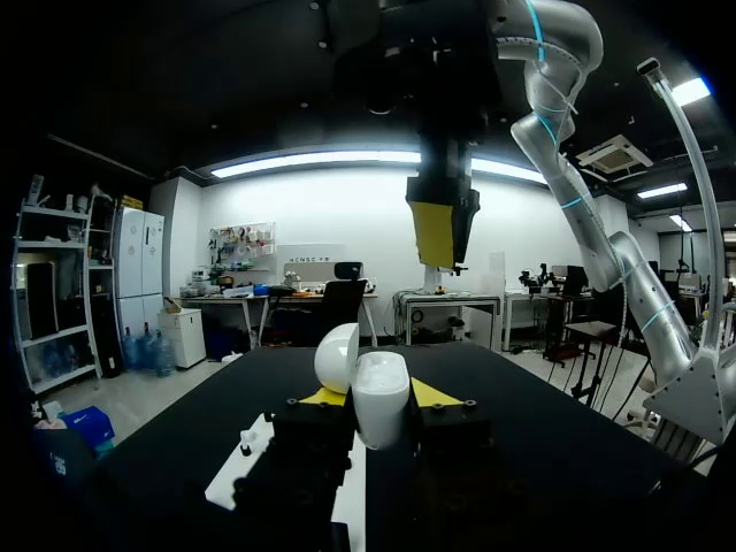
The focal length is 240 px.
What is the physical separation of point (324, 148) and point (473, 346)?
306.6 cm

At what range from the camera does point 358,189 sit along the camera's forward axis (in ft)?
10.128

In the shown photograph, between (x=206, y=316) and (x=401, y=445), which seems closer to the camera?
(x=401, y=445)

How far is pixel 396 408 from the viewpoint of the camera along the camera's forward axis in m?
0.081

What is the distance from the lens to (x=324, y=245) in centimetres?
306.3

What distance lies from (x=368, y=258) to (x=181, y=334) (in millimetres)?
2450

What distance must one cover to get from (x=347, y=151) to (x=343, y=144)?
13.75 inches

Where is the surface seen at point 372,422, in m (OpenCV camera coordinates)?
(-0.005, 0.050, 0.081)

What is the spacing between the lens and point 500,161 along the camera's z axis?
2.572m

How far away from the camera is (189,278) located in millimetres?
2747

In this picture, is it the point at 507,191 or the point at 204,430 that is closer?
the point at 204,430

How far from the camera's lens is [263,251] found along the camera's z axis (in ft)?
9.817

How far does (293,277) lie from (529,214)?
3608 mm

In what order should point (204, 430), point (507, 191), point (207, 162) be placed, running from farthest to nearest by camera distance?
1. point (507, 191)
2. point (207, 162)
3. point (204, 430)

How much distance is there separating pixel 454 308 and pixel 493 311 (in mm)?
917

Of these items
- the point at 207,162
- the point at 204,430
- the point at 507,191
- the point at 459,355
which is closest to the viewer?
the point at 204,430

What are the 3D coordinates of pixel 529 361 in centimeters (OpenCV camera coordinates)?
(163.9, 81.7, 231.8)

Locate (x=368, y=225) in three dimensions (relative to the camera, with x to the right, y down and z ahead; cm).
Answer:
(-21.4, -83.3, 309.8)

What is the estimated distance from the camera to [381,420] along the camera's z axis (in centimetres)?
8.1

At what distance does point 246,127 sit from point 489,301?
384.5 centimetres

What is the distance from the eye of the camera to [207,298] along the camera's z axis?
2335 mm

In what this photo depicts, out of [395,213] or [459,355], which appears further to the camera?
[395,213]

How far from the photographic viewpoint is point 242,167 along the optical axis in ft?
8.169
